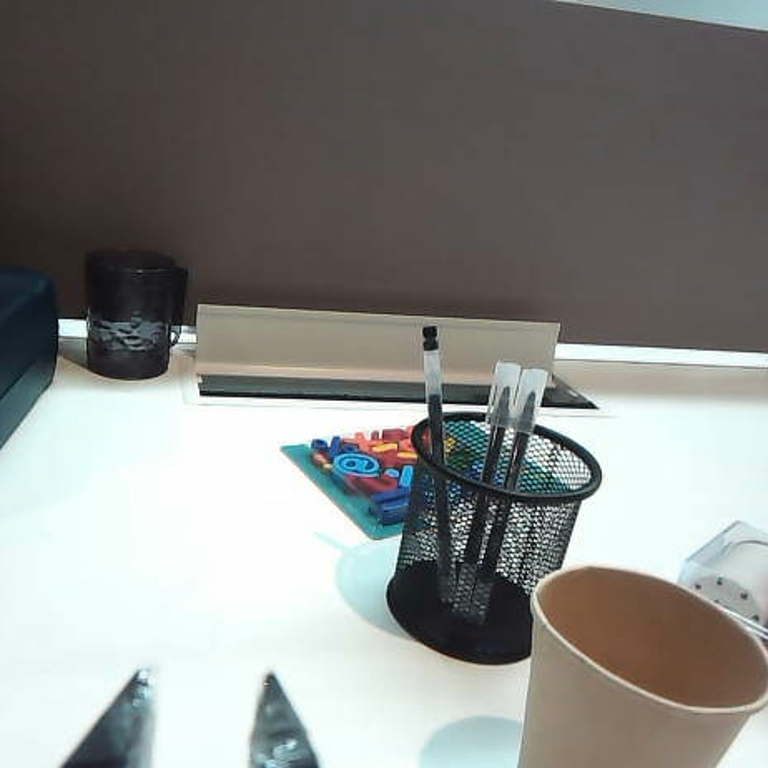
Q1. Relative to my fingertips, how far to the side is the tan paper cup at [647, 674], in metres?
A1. 0.151 right

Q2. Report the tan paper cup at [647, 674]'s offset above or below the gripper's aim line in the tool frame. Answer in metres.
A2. 0.156 down

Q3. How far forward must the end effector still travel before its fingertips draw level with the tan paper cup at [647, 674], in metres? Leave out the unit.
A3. 0.143

